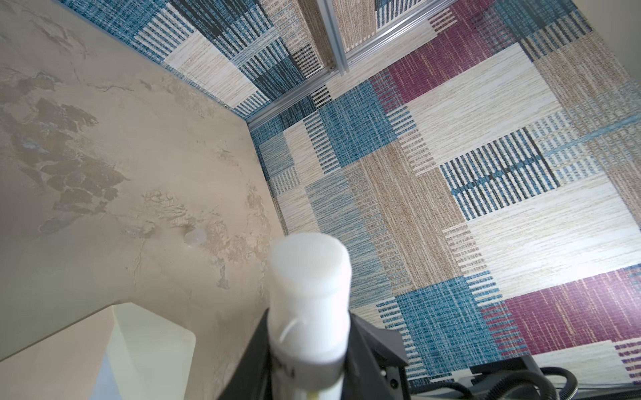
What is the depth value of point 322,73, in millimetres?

770 millimetres

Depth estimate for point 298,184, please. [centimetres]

79.2 centimetres

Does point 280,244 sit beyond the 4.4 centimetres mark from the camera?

yep

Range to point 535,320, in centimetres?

55.1 centimetres

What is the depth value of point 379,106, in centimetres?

70.9 centimetres

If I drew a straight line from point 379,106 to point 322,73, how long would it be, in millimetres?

229 millimetres

